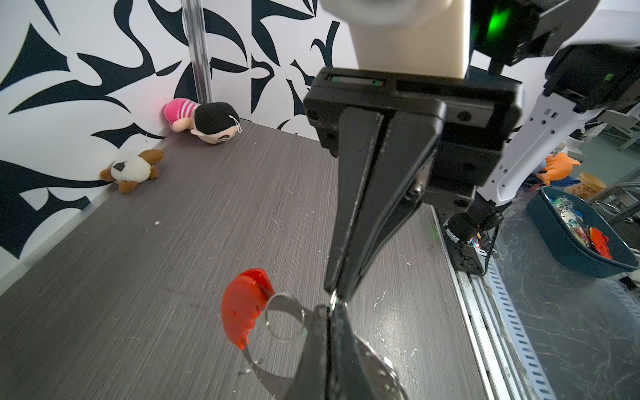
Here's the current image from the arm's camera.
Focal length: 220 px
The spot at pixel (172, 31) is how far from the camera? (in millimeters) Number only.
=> 549
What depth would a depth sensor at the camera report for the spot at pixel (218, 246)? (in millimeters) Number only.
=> 412
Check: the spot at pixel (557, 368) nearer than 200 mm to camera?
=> No.
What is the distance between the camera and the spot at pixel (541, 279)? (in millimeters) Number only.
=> 544
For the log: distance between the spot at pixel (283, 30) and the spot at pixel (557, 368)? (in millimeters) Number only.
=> 906
